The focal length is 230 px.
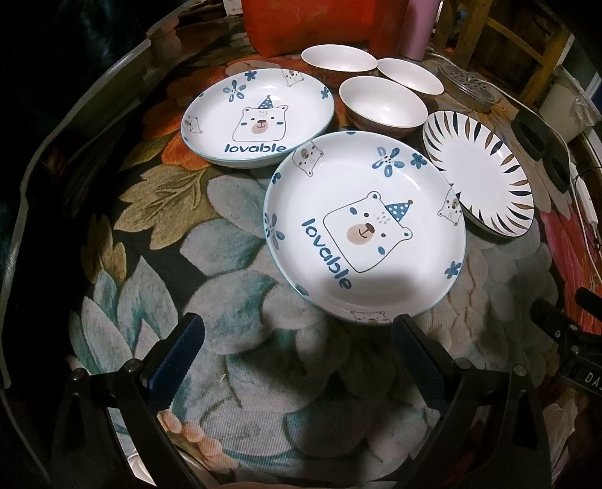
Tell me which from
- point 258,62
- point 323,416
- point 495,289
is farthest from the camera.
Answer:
point 258,62

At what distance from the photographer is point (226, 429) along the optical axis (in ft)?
0.524

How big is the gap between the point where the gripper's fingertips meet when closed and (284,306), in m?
0.069

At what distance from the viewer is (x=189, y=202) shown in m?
0.234

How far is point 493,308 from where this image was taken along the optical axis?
185mm

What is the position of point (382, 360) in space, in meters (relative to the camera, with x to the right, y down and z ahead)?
(0.074, 0.096, 0.178)

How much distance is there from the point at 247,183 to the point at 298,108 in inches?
5.11

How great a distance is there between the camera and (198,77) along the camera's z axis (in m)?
0.325

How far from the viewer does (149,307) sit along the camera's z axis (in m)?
0.198

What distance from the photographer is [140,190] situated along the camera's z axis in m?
0.244

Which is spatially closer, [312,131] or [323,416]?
[323,416]

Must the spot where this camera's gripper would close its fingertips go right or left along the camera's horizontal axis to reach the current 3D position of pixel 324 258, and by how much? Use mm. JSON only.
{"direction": "right", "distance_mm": 22}

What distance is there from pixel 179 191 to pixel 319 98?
0.679ft

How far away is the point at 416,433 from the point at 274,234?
0.772 feet

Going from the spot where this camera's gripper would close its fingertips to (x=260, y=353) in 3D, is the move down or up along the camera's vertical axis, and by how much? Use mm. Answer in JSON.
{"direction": "down", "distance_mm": 54}

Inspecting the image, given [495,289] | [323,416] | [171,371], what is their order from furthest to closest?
[495,289] → [323,416] → [171,371]

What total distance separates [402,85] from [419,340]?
1.014 ft

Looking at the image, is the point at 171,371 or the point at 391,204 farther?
the point at 391,204

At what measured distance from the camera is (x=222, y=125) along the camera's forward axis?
10.18 inches

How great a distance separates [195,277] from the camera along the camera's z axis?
0.208 meters

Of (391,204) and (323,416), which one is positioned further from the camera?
(391,204)

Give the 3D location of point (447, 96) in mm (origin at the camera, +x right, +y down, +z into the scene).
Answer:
(282, -293, 298)

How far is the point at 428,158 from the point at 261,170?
186 mm

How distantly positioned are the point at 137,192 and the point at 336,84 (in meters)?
0.311

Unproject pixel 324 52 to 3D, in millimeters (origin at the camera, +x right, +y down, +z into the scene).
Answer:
(42, -323, 273)

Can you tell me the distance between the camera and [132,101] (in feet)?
1.003

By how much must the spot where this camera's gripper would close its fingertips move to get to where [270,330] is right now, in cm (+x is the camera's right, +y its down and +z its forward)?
(-2.4, 3.4, 6.0)
